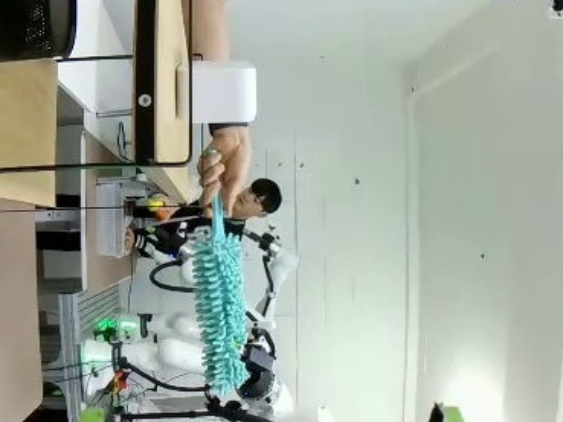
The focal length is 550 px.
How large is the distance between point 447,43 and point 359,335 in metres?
2.112

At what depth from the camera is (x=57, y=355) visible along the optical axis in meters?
1.981

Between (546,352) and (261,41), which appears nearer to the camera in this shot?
(546,352)

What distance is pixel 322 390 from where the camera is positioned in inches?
153.34

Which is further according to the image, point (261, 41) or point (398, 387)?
point (398, 387)

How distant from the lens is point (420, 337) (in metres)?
3.816

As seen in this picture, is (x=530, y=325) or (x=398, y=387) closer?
(x=530, y=325)

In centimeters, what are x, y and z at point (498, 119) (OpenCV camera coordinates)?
(113.9, -49.3, 274.1)

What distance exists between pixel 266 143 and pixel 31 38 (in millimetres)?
3513

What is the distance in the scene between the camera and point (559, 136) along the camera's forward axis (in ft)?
7.283

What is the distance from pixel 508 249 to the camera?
105.04 inches

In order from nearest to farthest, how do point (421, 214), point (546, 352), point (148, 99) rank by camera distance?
point (148, 99), point (546, 352), point (421, 214)

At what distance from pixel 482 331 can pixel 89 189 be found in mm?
2196

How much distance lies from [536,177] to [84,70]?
2.000 m

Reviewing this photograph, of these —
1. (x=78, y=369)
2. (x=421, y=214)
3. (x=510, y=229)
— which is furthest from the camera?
(x=421, y=214)

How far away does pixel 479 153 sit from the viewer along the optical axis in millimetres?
2961

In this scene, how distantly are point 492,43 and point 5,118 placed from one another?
2746mm

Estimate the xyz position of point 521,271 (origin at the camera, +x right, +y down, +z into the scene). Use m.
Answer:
(1.183, 0.280, 2.543)

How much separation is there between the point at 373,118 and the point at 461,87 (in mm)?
908

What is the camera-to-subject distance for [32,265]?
104.3cm

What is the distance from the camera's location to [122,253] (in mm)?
2415

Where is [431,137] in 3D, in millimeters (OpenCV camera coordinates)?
(1002, -498, 3605)

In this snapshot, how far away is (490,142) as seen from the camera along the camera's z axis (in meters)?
2.836
